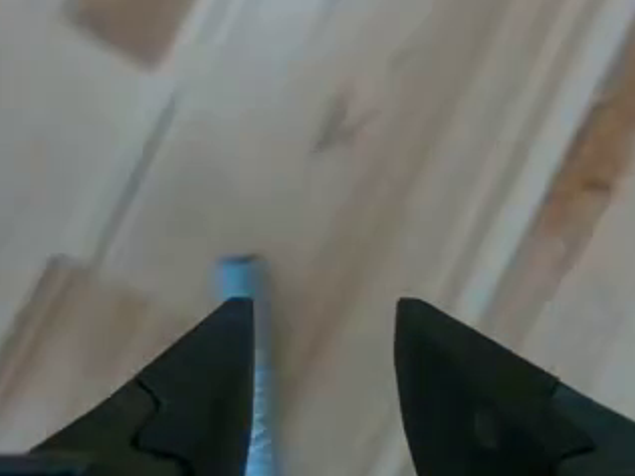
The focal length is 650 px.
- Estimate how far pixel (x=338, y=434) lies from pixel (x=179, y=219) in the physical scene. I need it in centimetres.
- 6.0 centimetres
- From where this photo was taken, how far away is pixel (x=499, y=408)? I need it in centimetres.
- 7.0 centimetres
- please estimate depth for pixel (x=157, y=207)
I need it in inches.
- 5.2 inches
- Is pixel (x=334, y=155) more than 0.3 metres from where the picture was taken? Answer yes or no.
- no
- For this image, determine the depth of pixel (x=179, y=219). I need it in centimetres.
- 13.5 centimetres
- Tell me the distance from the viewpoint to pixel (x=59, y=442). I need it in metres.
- 0.059 metres
